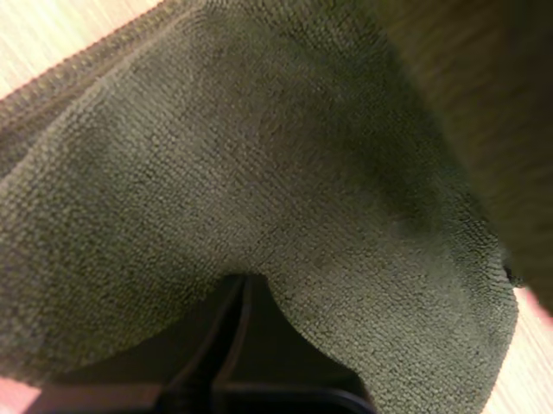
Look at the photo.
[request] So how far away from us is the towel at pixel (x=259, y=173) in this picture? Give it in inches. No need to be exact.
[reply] About 5 in
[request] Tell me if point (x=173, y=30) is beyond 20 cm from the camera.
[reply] No
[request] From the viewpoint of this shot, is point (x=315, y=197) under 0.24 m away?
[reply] Yes
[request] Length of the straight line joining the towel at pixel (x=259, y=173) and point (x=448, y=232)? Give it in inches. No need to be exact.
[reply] About 4 in
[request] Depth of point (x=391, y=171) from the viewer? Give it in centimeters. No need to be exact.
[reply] About 16 cm
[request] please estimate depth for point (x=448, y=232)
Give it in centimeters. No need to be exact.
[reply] About 17 cm
